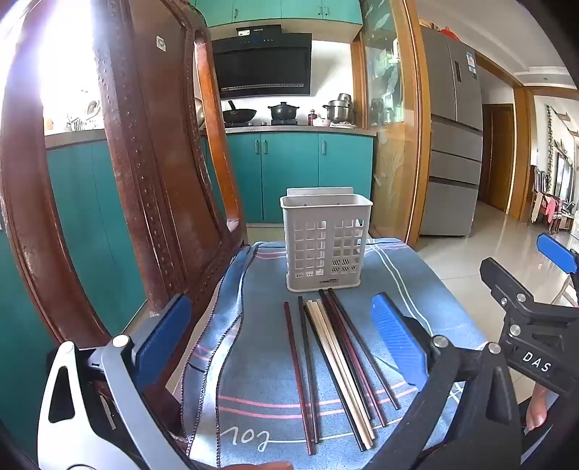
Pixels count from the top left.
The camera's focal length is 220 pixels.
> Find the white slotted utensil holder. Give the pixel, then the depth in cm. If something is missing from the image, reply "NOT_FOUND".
(326, 242), 34.4 centimetres
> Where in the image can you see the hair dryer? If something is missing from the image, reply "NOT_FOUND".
NOT_FOUND
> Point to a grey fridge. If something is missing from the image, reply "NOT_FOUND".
(452, 137)
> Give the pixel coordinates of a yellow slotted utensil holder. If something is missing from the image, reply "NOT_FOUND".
NOT_FOUND
